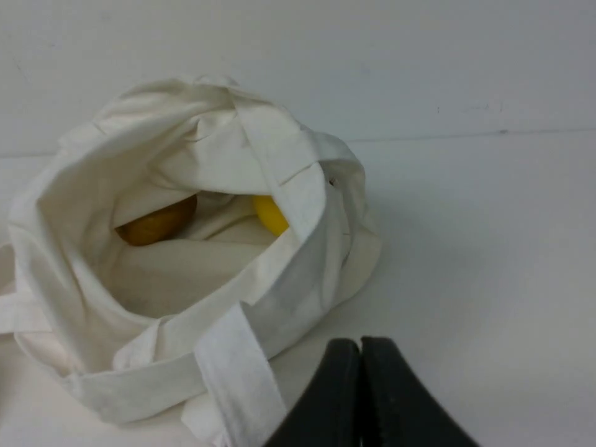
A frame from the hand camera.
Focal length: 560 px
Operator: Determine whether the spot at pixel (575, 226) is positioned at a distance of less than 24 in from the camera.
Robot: yes
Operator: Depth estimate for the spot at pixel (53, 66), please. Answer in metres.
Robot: From the viewpoint of this photo, the spot at pixel (53, 66) is 0.572 m away.
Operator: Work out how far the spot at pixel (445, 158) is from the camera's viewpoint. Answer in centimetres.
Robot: Seen from the camera, the spot at pixel (445, 158) lies at a depth of 54.2 cm.
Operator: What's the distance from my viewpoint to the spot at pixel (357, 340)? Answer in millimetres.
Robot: Relative to the camera, the spot at pixel (357, 340) sits at a depth of 345 mm.
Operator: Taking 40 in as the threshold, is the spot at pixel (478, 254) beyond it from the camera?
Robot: no
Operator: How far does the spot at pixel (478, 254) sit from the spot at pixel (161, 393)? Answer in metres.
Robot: From the spot at pixel (161, 393) to the spot at pixel (478, 254) it is 0.248 m.
